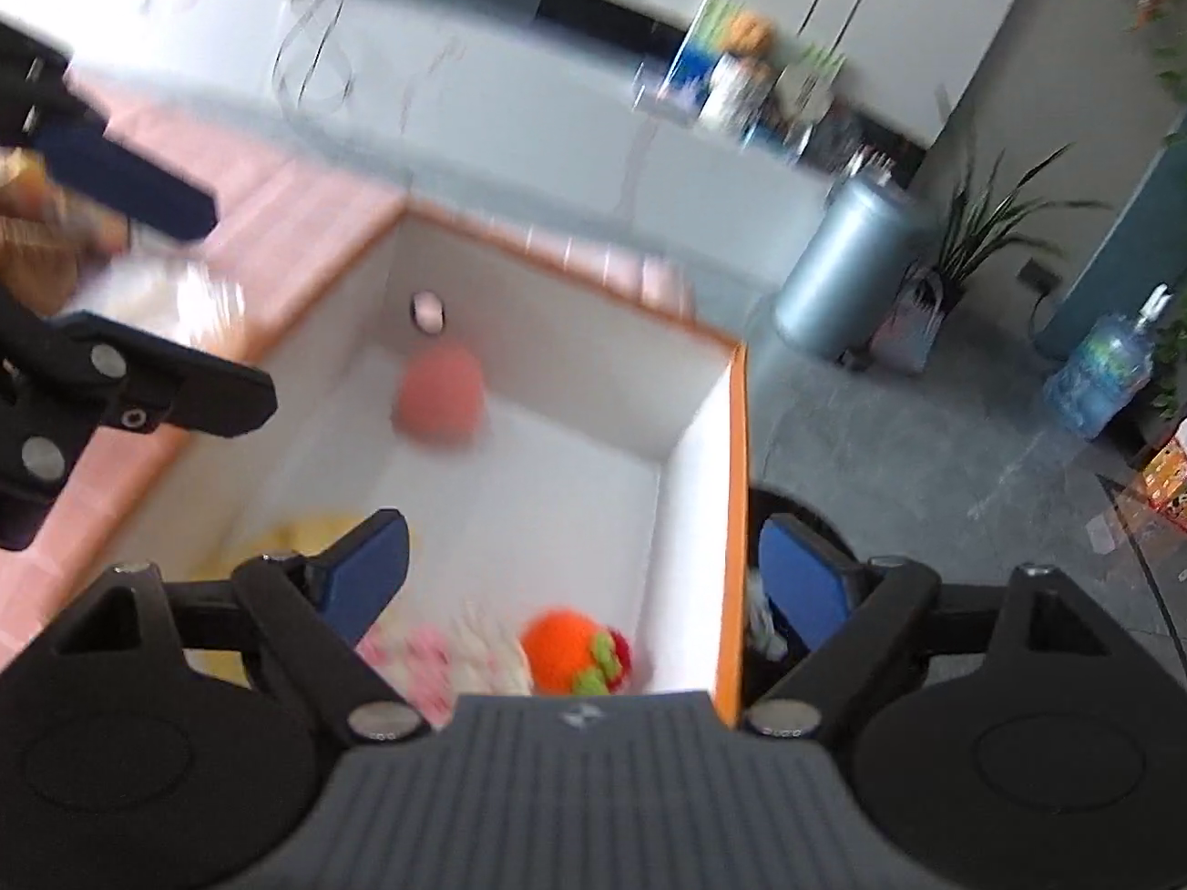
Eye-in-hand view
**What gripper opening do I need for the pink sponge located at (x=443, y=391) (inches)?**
2.0 in

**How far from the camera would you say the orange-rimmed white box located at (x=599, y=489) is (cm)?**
40.7 cm

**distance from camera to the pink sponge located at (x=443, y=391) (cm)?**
38.8 cm

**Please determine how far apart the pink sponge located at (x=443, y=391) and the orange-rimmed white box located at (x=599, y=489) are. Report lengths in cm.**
11.0 cm

